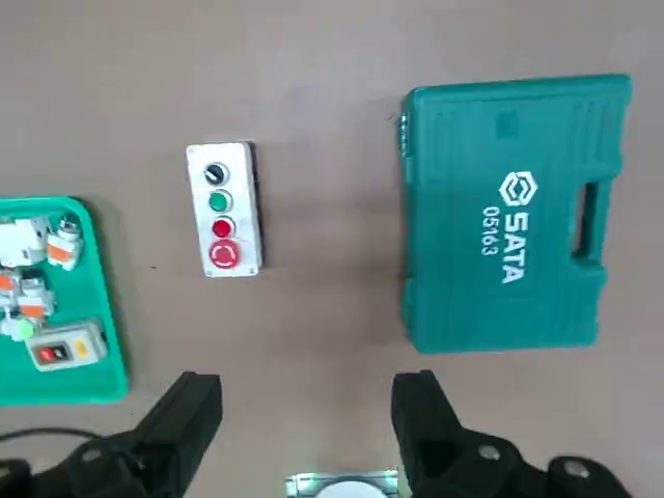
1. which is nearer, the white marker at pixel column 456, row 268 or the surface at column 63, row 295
I can't spot any white marker.
